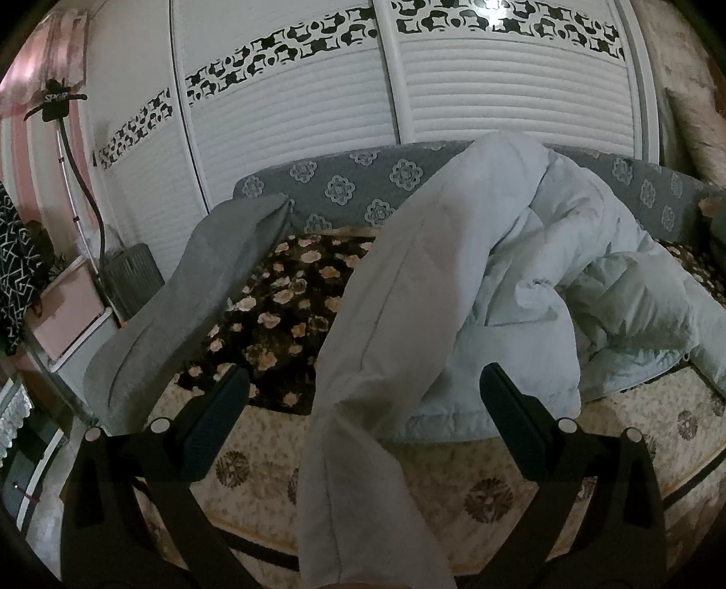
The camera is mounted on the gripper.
Taking the point at (151, 441) as the reference, the point at (214, 372) is farther away by 28.2cm.
In this photo, of the point at (540, 248) and the point at (294, 245), the more distant one is the point at (294, 245).
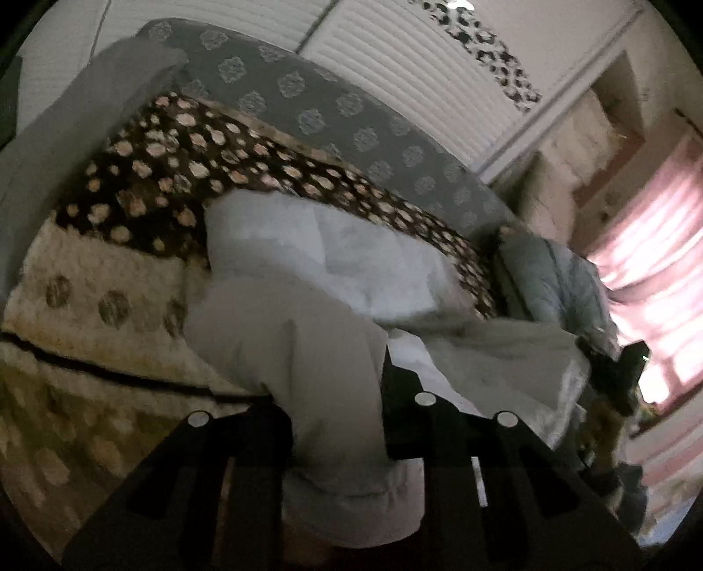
Taking the point at (485, 116) as the reference, the point at (547, 158) is farther away by 29.2cm.
In this photo, of the point at (206, 255) and the point at (237, 166), the more distant one is the point at (237, 166).
